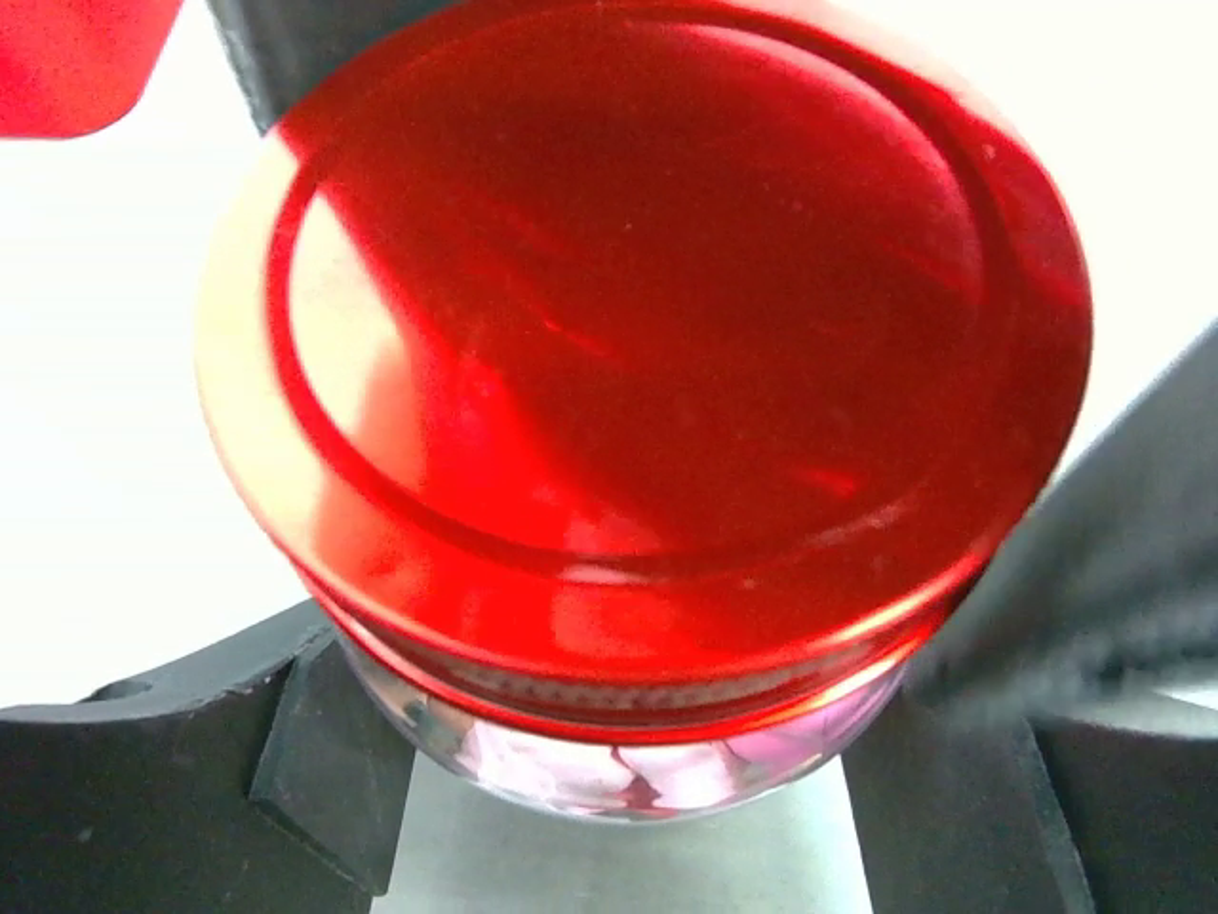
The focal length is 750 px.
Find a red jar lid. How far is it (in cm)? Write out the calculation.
Location: (644, 337)
Edges: (198, 354), (1081, 386)
Size in the image = sqrt((1081 - 198)^2 + (386 - 354)^2) = 884 px
Real size: about 6.4 cm
Distance from the camera = focal length * real size / size in the image = 750 * 6.4 / 884 = 5.4 cm
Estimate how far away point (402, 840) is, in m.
0.151
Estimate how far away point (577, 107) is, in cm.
6.3
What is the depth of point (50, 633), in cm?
16.9
